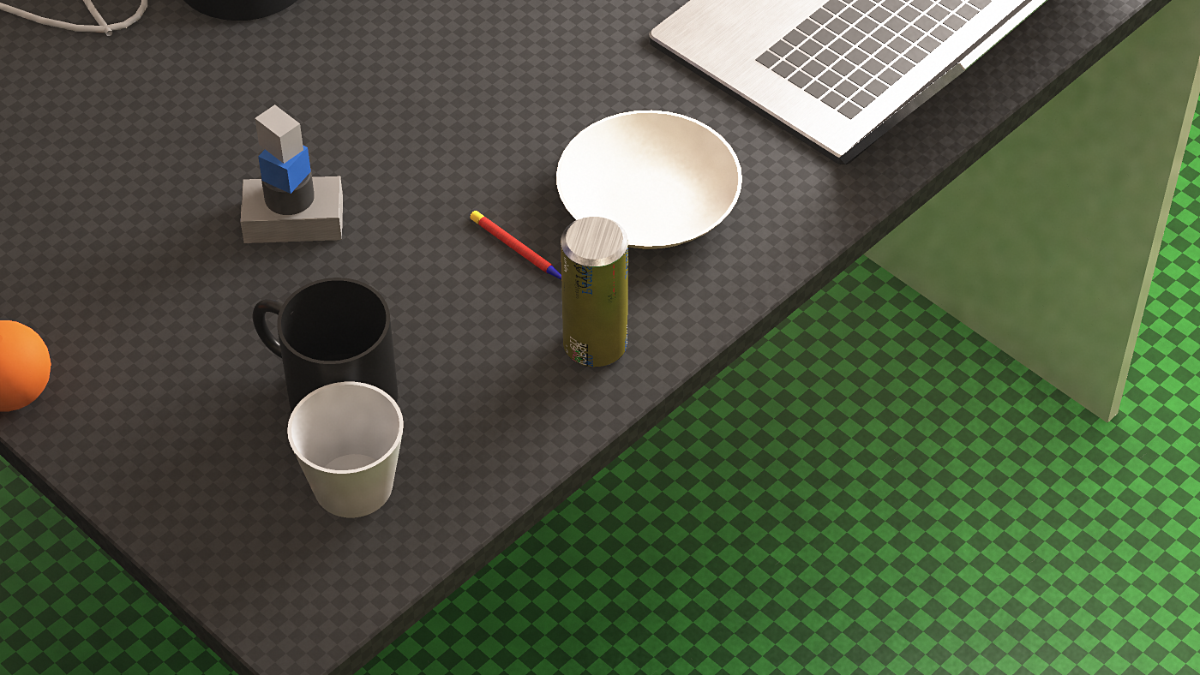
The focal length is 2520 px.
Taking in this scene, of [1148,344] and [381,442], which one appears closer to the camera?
[381,442]

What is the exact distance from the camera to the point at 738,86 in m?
2.256

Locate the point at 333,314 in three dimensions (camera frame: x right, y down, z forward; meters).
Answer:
(-0.215, -0.018, 2.033)

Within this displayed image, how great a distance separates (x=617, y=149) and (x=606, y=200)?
0.177ft

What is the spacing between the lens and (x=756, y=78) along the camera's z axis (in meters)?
2.262

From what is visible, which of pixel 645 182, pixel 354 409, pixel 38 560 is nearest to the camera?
pixel 354 409

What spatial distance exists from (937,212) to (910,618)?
49.3 cm

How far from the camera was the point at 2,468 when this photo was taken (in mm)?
2919

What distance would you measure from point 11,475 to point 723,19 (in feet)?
3.585

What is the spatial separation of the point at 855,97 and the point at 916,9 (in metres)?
0.130

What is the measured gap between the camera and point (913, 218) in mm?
3004

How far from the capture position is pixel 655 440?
2942mm

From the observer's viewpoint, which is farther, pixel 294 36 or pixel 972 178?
pixel 972 178

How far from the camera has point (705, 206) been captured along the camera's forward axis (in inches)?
85.46

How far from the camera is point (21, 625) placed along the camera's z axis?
278.2 cm

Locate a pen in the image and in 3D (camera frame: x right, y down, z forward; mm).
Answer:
(514, 244), at (-72, -79, 2142)

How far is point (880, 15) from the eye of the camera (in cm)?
231.2

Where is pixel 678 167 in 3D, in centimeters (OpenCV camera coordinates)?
(6.8, -14.9, 220.2)

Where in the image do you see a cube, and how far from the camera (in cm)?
(285, 171), 209.1 cm
